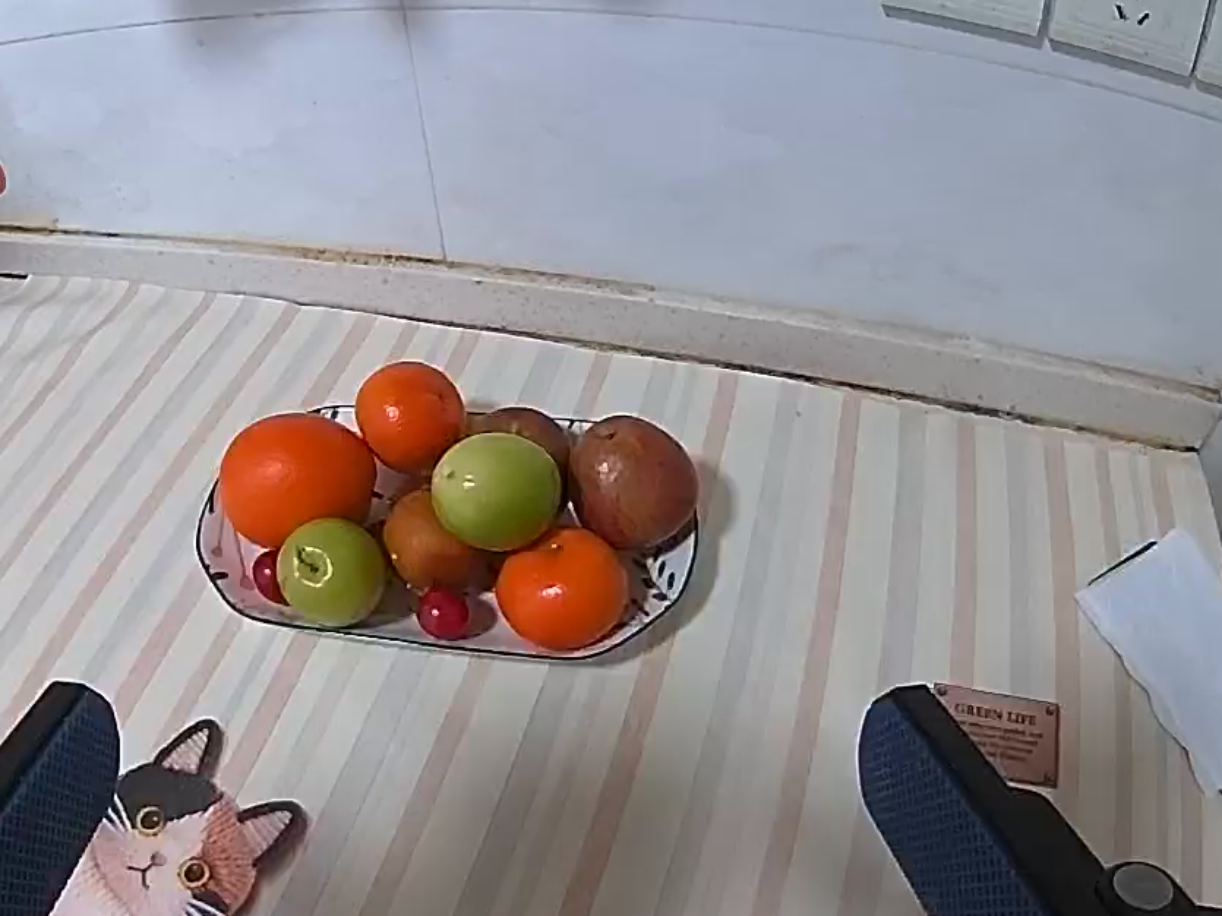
What's the actual width across the green fruit at 495,486? Measure in cm. 5.9
Find the real distance, not the image one, between the fruit plate at 657,578 and the green fruit at 495,486. Measure in cm. 11.0
